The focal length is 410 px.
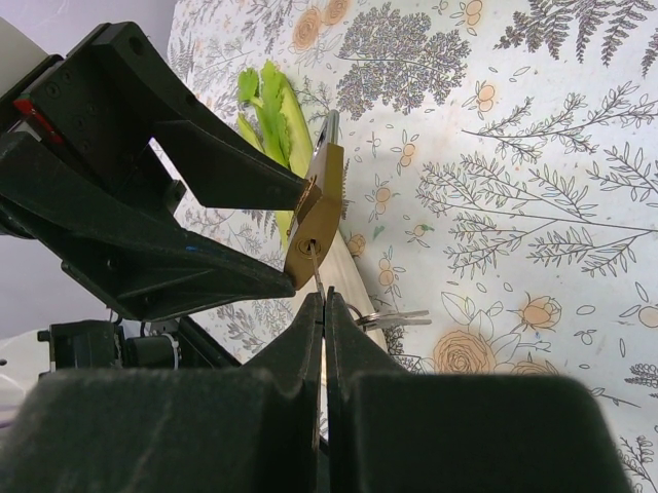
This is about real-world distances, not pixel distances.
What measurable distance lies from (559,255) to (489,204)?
4.8 centimetres

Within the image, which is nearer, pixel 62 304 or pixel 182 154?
pixel 182 154

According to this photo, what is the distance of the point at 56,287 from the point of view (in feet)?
2.224

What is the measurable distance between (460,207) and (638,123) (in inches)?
3.77

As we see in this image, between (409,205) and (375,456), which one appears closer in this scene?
(375,456)

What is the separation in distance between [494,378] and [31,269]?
0.790 metres

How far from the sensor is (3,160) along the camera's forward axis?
12.7 cm

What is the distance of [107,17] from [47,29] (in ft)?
0.285

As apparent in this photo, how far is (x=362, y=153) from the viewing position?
315 mm

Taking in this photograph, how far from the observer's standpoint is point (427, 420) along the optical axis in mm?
32

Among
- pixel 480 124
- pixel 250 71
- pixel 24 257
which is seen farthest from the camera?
pixel 24 257

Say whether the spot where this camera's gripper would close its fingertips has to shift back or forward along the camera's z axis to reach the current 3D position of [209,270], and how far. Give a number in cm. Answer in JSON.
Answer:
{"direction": "forward", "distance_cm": 2.8}

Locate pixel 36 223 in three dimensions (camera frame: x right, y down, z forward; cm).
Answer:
(-10.5, -1.0, 14.4)

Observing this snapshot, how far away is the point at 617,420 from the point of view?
18.4 centimetres

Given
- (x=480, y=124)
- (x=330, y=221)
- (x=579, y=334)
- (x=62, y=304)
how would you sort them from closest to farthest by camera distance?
(x=330, y=221) < (x=579, y=334) < (x=480, y=124) < (x=62, y=304)

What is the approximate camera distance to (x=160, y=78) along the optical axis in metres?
0.185

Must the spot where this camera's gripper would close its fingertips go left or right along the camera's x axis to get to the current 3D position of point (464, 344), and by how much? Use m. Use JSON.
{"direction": "right", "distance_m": 0.082}

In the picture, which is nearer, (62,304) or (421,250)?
(421,250)

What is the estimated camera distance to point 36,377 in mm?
379

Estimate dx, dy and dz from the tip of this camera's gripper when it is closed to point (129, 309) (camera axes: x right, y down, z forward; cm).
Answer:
(-9.1, 0.8, 3.7)

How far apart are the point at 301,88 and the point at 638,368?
0.330m

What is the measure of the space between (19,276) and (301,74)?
0.576 metres

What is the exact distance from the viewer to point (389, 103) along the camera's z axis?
0.981 feet

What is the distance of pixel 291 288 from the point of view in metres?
0.185

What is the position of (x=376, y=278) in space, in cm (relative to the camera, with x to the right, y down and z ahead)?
(3.4, 2.0, 29.4)

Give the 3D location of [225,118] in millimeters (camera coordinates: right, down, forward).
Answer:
(-124, -158, 482)

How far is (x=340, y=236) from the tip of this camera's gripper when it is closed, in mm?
161
